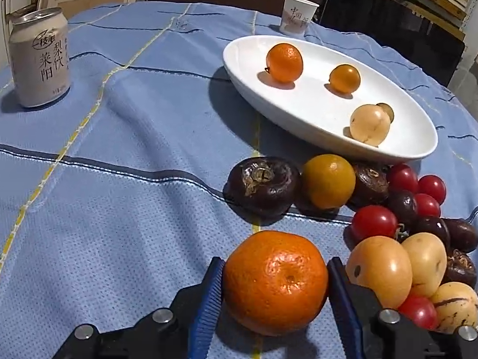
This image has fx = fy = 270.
- Drawing a vertical divider line midway between the pale yellow fruit at <425, 248> and the paper cup, which side of it is the pale yellow fruit at <425, 248> on, right or left?
= right
- With image rows numbered from the top starting at zero, is the row number of the paper cup smaller than that of the big round orange mandarin at <275, 276>?
= yes
- Sliding the paper cup away from the pale yellow fruit at <425, 248>? Push it right or left, as the camera sees it?
= left
- If the pale yellow fruit at <425, 248> and the paper cup were towed in a line straight toward the camera, would the pale yellow fruit at <425, 248> be in front?
= yes
